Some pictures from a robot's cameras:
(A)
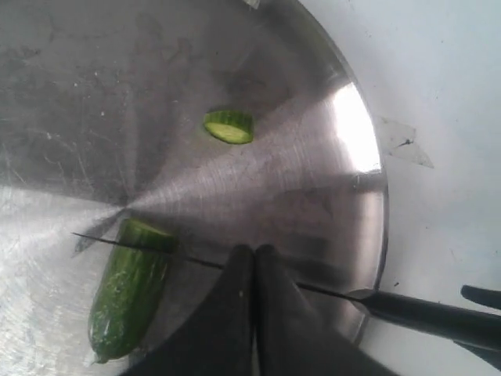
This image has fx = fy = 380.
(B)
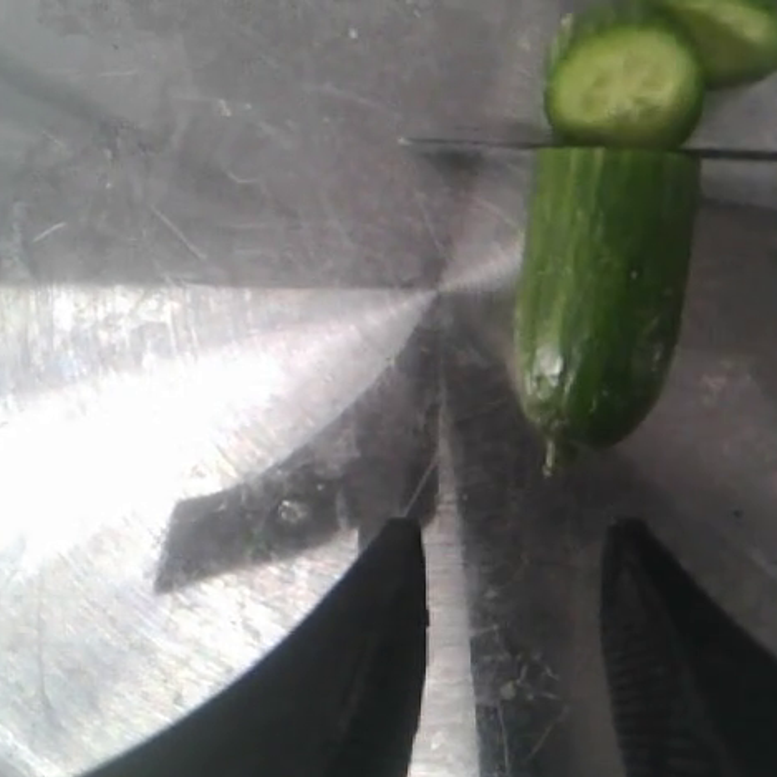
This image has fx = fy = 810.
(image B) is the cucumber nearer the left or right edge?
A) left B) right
B) right
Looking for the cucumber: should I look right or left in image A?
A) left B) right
A) left
